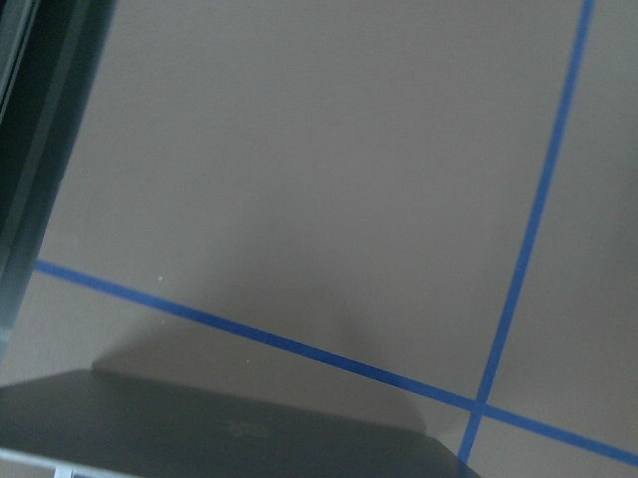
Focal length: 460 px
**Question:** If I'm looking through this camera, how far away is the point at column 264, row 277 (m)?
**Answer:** 0.406

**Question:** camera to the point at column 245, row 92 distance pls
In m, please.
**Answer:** 0.406

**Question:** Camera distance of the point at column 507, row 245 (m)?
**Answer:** 0.411

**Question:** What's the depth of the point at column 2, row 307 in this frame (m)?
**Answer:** 0.398

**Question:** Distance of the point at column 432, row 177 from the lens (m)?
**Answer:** 0.409

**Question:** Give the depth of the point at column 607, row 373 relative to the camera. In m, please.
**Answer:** 0.412

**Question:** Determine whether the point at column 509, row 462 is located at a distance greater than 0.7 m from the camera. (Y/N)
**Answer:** N

